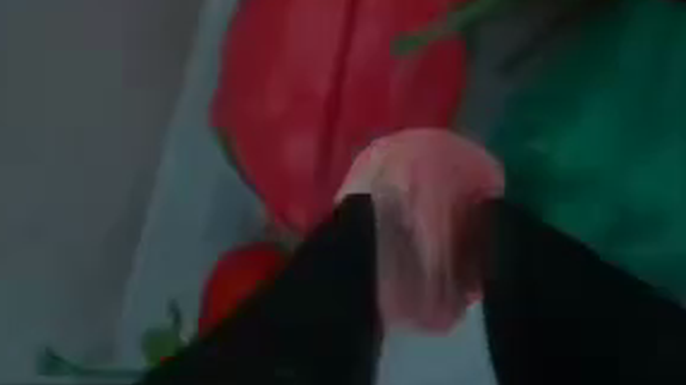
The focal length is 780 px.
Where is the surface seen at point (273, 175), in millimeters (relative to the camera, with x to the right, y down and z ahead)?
(-13, -3, 144)

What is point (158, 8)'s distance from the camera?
6.28 inches

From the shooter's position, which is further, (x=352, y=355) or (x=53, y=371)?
(x=53, y=371)

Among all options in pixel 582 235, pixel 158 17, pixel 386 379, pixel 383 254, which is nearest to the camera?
pixel 383 254

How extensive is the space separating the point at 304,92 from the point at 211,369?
7.8cm

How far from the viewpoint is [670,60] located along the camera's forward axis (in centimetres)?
12.7

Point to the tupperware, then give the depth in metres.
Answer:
(65,27), 0.134 metres

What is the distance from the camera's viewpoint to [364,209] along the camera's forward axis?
101 millimetres

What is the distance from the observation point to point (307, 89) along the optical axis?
0.438ft

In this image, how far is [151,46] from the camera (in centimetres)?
16.4

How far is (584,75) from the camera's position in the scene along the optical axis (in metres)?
0.13

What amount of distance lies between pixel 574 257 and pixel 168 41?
0.372 feet

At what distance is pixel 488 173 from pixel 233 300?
0.07 m

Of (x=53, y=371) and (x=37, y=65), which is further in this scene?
(x=53, y=371)

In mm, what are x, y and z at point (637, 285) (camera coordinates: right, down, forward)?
(30, 9, 79)

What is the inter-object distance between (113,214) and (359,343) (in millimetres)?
112

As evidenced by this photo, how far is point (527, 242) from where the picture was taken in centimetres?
9.0

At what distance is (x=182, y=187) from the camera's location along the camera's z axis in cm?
19.0
